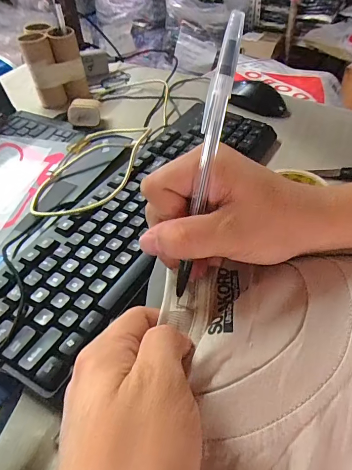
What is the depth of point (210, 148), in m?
0.20
